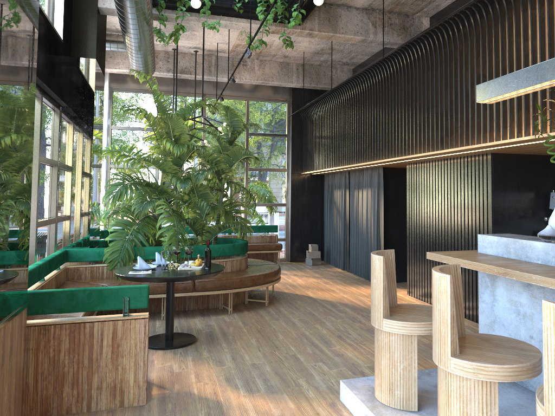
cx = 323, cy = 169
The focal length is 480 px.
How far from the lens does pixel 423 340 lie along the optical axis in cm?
506

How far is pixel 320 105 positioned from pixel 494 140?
550cm

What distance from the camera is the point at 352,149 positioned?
27.5ft

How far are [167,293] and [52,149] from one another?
2.53 meters

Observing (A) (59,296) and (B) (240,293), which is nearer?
(A) (59,296)

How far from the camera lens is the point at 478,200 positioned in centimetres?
579

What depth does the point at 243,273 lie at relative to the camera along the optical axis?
642 centimetres

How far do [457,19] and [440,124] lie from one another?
1196 millimetres

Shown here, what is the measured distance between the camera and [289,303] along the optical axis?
6.80m

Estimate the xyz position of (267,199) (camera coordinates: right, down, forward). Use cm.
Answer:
(-130, 70, 1117)

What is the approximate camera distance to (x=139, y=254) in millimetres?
6166

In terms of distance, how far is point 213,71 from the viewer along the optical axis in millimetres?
10055

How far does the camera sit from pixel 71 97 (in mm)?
6122

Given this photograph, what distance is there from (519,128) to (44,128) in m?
5.11

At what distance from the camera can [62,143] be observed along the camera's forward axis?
6.06m

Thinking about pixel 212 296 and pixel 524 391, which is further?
pixel 212 296

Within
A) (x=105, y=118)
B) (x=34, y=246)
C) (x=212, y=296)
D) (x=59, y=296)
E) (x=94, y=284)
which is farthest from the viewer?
(x=105, y=118)

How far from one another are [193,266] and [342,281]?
4.06 m

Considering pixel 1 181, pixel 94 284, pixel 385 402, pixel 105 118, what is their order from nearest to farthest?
pixel 1 181, pixel 385 402, pixel 94 284, pixel 105 118

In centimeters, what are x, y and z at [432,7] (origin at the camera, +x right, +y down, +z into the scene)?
(168, -251, 745)

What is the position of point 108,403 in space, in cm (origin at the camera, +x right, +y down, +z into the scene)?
(-152, 165, 339)

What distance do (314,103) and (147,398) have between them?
7323mm

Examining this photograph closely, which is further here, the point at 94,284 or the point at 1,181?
the point at 94,284
